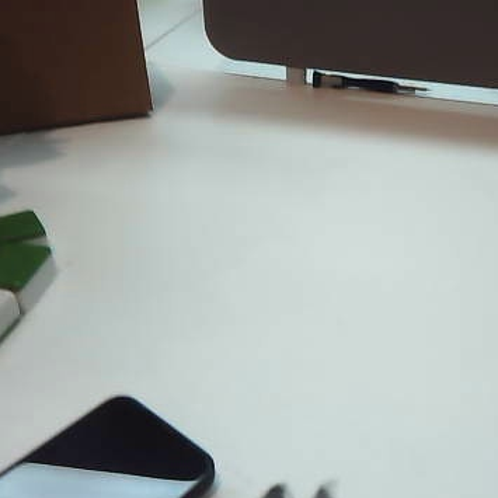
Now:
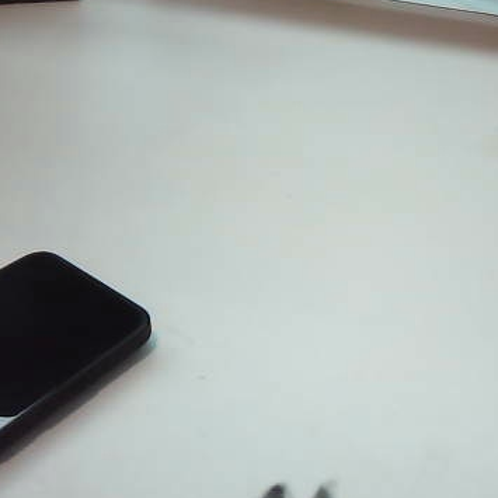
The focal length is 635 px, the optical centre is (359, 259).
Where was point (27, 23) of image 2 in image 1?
[105, 144]
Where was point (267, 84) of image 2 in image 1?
[319, 200]
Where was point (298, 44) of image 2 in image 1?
[348, 153]
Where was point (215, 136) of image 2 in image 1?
[272, 259]
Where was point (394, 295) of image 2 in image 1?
[438, 430]
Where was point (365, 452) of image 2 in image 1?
out of view
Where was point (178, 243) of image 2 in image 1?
[239, 376]
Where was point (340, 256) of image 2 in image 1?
[386, 387]
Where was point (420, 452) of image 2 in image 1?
out of view
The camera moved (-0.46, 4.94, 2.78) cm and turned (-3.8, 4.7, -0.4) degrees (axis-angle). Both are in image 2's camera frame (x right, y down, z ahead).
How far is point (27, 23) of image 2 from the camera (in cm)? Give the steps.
Same point in image 1: (105, 144)
Lens distortion: small
Without the rotation = (105, 144) rotated by (3.8, -4.7, 0.4) degrees = (39, 93)
Parallax in y = 93 - 23 = 70 px
Pixels from centre = 93 - 259 = -166 px
Depth = (focal length · move down - pixels from centre · move ahead) / parallax = (635 · 4.94 - (-166) · 2.78) / 70 = (3136.9 - (-461.48)) / 70 = 3598.38 / 70 = 51.4 cm
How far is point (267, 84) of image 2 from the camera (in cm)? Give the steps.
Same point in image 1: (319, 200)
Lens distortion: small
Without the rotation = (319, 200) rotated by (3.8, -4.7, 0.4) degrees = (266, 156)
Parallax in y = 156 - 84 = 72 px
Pixels from centre = 156 - 259 = -103 px
Depth = (focal length · move down - pixels from centre · move ahead) / parallax = (635 · 4.94 - (-103) · 2.78) / 72 = (3136.9 - (-286.34)) / 72 = 3423.24 / 72 = 47.5 cm
